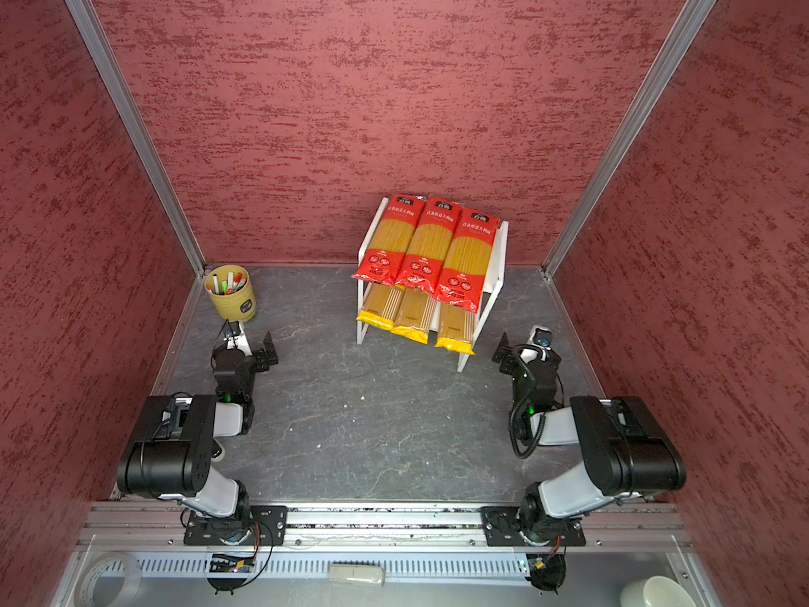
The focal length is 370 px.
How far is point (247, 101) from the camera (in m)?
0.858
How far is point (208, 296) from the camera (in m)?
0.980
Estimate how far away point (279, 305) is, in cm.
113.7
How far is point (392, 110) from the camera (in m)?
0.863
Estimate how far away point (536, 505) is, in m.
0.672
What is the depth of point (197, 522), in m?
0.638
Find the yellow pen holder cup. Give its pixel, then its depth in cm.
(229, 289), 102.8 cm
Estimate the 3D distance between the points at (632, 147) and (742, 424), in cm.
65.4
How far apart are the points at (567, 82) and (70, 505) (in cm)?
136.9
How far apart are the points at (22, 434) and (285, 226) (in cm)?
77.5
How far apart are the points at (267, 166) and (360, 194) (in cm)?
26.4
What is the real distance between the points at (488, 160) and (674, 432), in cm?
75.0
